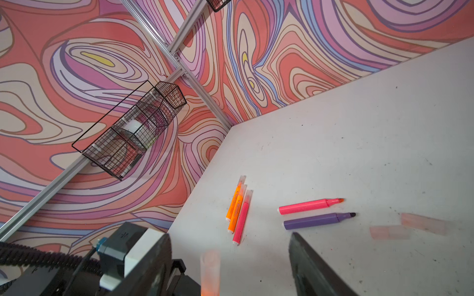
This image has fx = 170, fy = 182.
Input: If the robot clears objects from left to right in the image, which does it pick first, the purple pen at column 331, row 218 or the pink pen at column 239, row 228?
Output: the pink pen
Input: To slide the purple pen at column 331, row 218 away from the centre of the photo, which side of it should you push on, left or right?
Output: left
